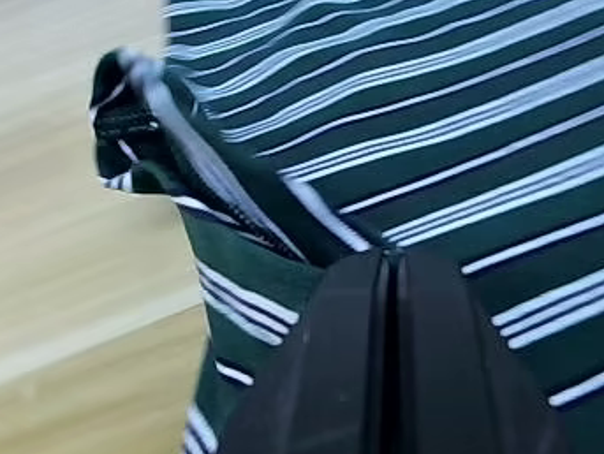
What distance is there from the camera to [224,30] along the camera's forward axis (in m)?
0.242

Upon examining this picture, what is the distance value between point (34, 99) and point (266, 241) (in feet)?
0.548

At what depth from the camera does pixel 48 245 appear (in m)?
0.188

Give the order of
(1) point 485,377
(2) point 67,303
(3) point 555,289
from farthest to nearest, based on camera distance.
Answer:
1. (2) point 67,303
2. (3) point 555,289
3. (1) point 485,377

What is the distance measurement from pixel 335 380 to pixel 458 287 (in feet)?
0.080

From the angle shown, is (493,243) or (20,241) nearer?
(493,243)

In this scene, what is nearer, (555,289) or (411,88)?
(555,289)

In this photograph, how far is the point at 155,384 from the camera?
5.68 inches

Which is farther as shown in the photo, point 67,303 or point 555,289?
point 67,303

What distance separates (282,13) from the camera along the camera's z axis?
23.7 cm

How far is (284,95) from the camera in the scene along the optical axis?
19.6 cm

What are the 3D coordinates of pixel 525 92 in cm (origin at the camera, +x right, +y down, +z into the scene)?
(7.3, -4.4, 16.4)

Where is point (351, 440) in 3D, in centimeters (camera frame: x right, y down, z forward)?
(0.6, 2.4, 6.0)

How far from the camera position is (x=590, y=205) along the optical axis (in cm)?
13.4

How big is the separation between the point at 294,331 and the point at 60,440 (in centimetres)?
9.6

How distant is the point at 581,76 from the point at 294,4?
13.3cm

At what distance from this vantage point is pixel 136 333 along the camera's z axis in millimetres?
156

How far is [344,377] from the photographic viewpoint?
0.218ft

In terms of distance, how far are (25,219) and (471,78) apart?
161mm

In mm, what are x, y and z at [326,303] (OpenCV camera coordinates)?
(4, 11, 78)

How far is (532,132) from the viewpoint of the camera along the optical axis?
0.153 m

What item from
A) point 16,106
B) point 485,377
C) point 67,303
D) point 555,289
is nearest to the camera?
point 485,377
